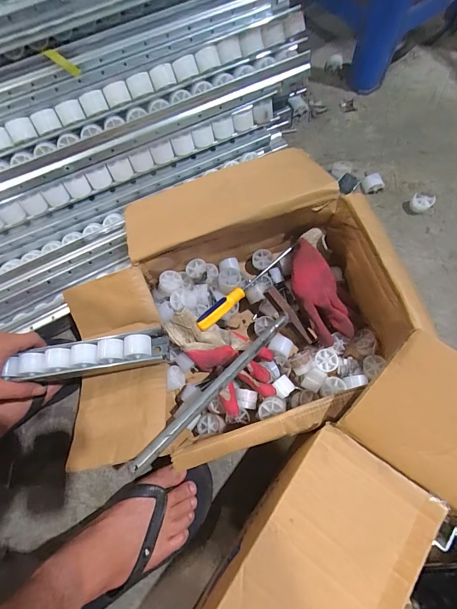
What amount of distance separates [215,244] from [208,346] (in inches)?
6.16

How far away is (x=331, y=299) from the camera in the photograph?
47.9 centimetres

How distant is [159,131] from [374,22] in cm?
52.0

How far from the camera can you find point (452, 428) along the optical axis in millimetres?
320

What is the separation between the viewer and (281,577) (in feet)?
1.012

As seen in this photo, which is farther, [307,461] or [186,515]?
[186,515]

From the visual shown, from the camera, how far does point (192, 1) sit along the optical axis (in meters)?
0.550

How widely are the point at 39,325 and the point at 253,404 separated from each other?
35.9cm

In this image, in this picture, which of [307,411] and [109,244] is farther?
[109,244]

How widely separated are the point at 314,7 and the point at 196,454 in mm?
1162

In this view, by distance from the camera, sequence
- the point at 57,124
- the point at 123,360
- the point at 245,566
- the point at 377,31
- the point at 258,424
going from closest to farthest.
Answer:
the point at 245,566 → the point at 258,424 → the point at 123,360 → the point at 57,124 → the point at 377,31

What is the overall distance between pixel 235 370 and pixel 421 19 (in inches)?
32.29

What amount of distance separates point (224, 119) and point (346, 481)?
0.547 metres

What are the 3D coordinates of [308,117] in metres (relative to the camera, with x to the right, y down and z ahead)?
(0.173, -0.402, 0.697)

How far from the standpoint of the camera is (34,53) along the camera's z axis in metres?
0.508

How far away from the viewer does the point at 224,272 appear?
0.510 meters

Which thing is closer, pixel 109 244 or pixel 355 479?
pixel 355 479

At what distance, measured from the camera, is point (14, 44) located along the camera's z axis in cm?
49.4

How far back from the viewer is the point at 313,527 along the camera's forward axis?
1.054 ft

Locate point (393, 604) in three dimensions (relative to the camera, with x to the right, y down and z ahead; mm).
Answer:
(152, 276, 298)

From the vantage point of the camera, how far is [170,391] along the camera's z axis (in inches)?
19.51

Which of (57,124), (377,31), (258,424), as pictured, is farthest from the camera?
(377,31)

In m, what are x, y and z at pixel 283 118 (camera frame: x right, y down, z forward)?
(0.103, -0.350, 0.610)
